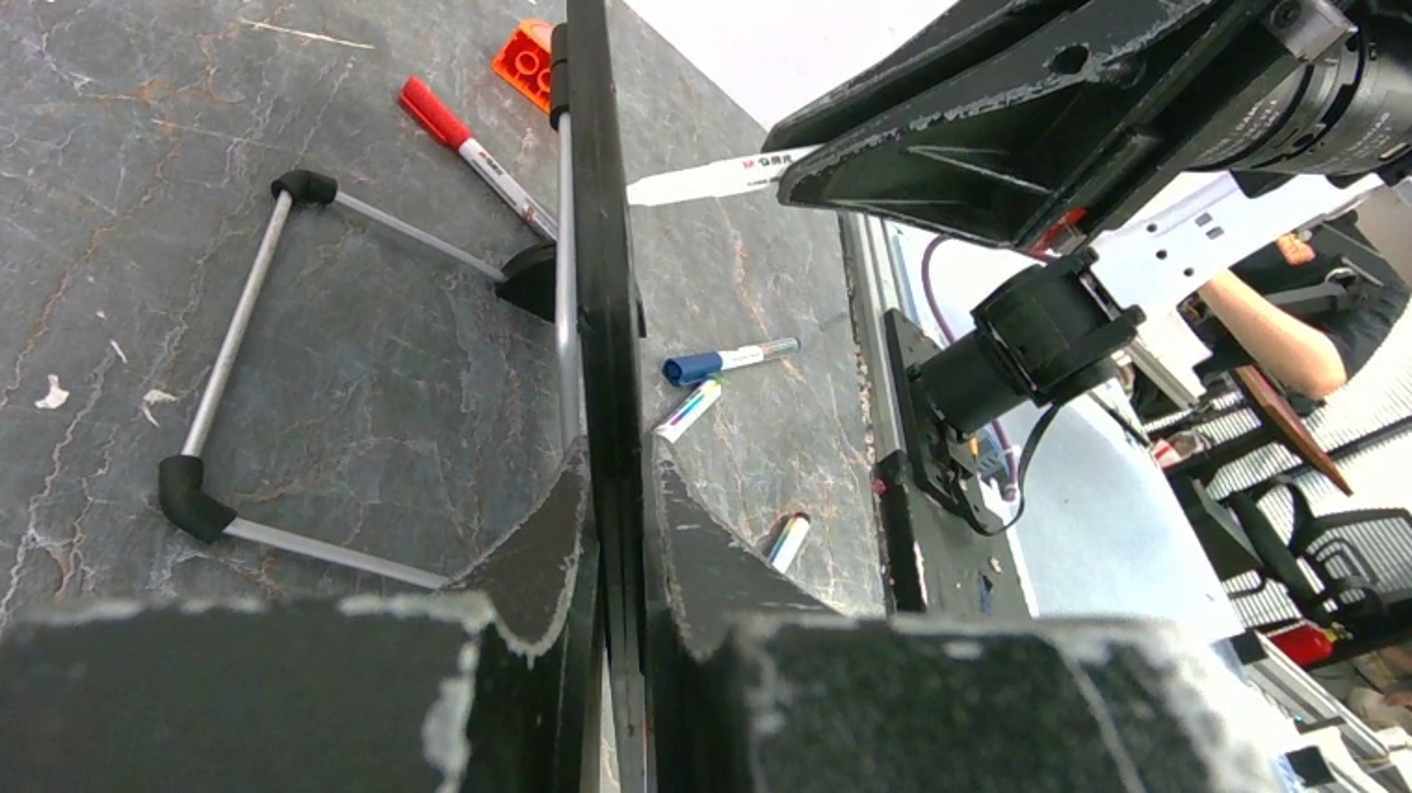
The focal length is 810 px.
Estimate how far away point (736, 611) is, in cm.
7.4
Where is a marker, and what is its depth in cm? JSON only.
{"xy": [686, 370], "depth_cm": 40.7}
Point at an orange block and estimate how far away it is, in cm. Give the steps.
Pixel: (522, 64)
Endpoints: (520, 92), (523, 22)
Apparent size = √((523 - 520)² + (92 - 22)²) = 70 px
True size ≈ 4.0 cm
Distance = focal length · true size / apparent size = 810 · 4.0 / 70 = 46.3 cm
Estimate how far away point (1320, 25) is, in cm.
18.3
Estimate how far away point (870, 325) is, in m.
0.63
